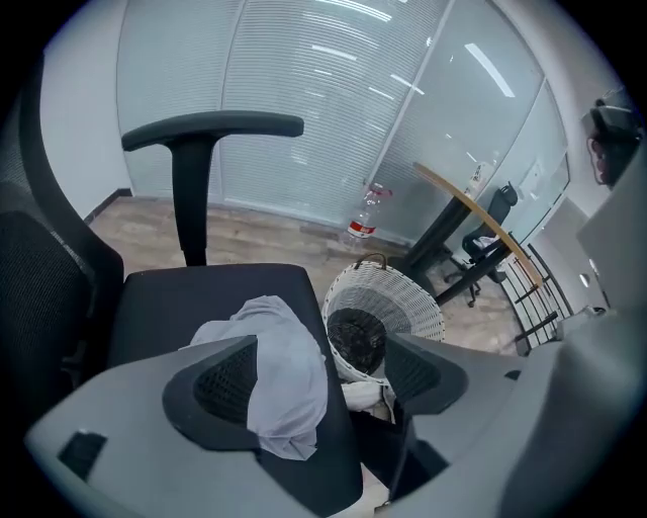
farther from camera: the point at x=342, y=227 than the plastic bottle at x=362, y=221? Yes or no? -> yes
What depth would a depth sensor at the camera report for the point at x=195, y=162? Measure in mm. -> 156 millimetres
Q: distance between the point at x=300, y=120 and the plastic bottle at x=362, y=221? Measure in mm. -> 917 millimetres
